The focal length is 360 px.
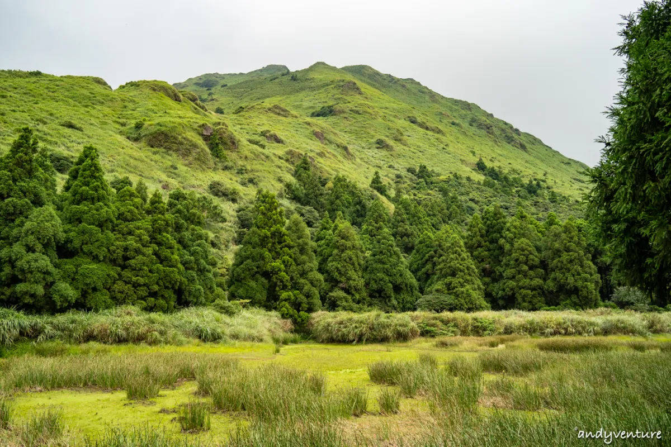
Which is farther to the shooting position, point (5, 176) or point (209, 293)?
point (209, 293)

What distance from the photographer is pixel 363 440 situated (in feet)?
13.1

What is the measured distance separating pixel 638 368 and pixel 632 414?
533cm

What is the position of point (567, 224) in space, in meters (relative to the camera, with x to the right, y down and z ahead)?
(22.82, 0.14, 35.69)

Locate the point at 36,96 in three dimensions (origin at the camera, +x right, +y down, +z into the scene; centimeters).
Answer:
(-4801, -2040, 5825)

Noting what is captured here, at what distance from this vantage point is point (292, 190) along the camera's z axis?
56188mm

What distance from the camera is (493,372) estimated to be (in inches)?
396

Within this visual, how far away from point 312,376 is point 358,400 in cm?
196

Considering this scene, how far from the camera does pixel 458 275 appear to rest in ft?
113

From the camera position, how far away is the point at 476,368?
8641mm

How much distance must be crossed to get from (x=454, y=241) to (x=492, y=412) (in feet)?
107

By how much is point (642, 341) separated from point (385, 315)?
40.8 feet

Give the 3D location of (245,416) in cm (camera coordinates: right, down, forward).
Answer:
(-149, 318, 598)

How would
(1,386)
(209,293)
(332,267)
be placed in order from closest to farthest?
1. (1,386)
2. (209,293)
3. (332,267)

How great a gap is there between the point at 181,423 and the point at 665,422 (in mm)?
5779

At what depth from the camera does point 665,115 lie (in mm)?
6777

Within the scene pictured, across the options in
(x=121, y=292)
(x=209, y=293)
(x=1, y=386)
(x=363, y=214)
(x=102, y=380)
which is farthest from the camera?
(x=363, y=214)

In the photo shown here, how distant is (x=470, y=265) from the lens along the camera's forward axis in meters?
35.6

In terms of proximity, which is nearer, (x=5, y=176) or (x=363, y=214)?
(x=5, y=176)

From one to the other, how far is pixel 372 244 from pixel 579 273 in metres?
19.9

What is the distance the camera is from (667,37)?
24.0 ft

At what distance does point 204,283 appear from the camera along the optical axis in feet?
76.2

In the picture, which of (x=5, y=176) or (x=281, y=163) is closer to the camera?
(x=5, y=176)
